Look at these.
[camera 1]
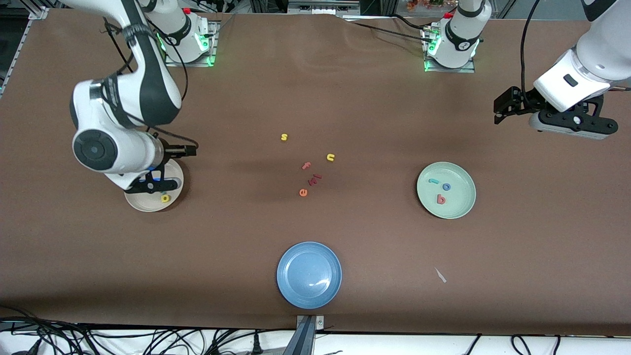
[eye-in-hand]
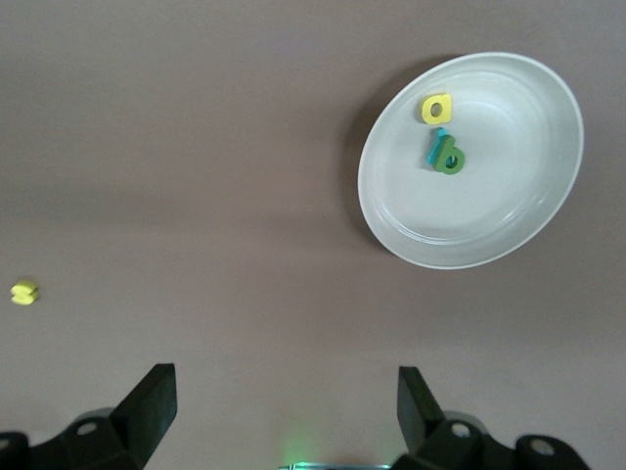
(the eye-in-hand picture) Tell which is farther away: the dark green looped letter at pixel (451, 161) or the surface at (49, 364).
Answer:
the surface at (49, 364)
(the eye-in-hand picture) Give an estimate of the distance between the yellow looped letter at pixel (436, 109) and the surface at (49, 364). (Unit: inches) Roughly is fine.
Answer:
20 inches
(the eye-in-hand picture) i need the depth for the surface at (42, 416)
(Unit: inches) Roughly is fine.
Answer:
20 inches
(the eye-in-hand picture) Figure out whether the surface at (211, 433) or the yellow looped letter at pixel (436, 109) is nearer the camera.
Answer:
the yellow looped letter at pixel (436, 109)
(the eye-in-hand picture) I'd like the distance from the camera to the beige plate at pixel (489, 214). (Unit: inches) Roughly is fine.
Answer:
15 inches
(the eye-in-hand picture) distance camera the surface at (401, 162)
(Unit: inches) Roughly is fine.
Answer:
14 inches
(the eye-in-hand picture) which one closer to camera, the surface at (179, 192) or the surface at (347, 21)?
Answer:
the surface at (347, 21)
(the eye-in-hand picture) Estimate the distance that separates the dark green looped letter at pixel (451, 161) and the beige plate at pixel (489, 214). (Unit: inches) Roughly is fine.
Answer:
3 inches
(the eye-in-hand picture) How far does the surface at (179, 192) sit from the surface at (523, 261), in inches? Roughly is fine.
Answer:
14 inches
